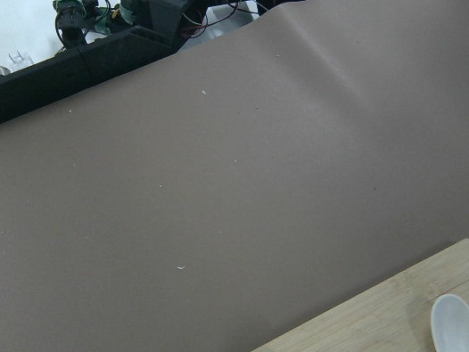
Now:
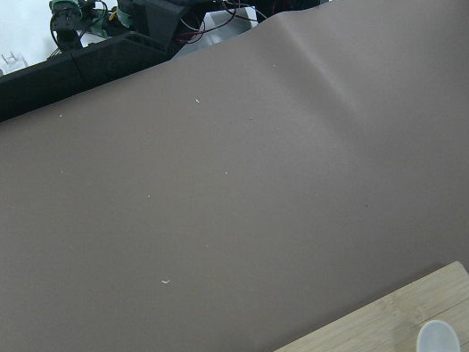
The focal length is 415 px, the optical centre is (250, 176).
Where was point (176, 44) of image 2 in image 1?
[179, 38]
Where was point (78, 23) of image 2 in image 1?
[82, 21]
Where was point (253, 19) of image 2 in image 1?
[254, 11]
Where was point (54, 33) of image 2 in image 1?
[60, 31]
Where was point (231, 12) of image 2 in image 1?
[233, 5]
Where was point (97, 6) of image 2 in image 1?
[100, 4]
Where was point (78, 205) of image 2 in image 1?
[91, 196]
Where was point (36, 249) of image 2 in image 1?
[52, 241]
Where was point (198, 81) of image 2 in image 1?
[204, 73]
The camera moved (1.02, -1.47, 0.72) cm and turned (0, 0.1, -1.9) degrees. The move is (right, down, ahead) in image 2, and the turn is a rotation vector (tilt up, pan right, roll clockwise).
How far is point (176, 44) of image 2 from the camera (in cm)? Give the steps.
Same point in image 1: (179, 38)
Lens distortion: small
Without the rotation = (179, 38) rotated by (0, -0.1, 1.9) degrees = (183, 36)
Parallax in y = 36 - 44 = -8 px, too small to triangulate
Depth by eye ≈ 61.5 cm
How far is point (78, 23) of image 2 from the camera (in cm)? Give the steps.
Same point in image 1: (82, 21)
Lens distortion: small
Without the rotation = (82, 21) rotated by (0, -0.1, 1.9) degrees = (86, 15)
Parallax in x = 86 - 78 = 8 px, too small to triangulate
Depth by eye ≈ 62.3 cm
